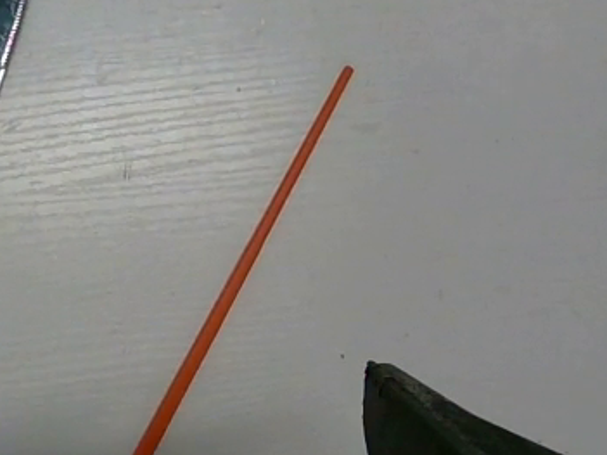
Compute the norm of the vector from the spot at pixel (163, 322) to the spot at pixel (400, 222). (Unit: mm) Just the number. 110
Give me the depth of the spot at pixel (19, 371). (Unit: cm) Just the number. 24.9
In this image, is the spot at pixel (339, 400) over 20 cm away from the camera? Yes.
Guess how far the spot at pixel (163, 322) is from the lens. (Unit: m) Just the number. 0.268
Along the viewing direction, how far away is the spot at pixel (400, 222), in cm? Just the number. 30.1
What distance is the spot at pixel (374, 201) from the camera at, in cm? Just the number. 29.9
